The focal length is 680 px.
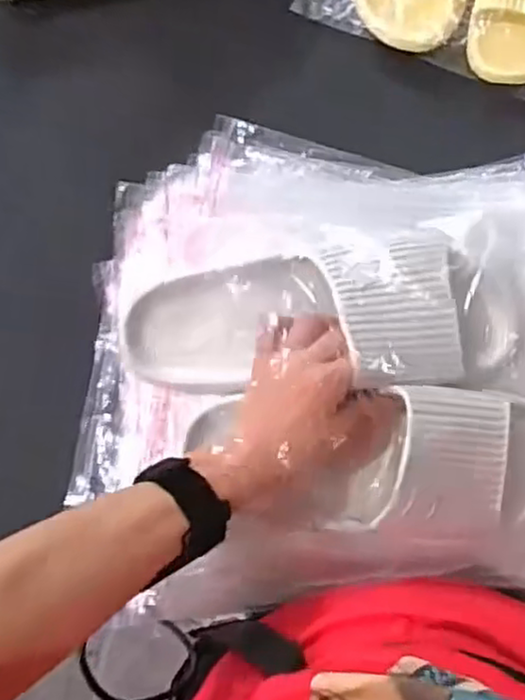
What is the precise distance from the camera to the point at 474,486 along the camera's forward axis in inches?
17.19

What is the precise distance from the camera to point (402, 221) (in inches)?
18.82

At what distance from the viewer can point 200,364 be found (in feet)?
1.61

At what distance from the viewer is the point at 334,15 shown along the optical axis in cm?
61.0

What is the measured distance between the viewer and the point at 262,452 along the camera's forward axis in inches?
16.46

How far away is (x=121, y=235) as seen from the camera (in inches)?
21.43

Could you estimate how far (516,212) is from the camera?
18.32 inches
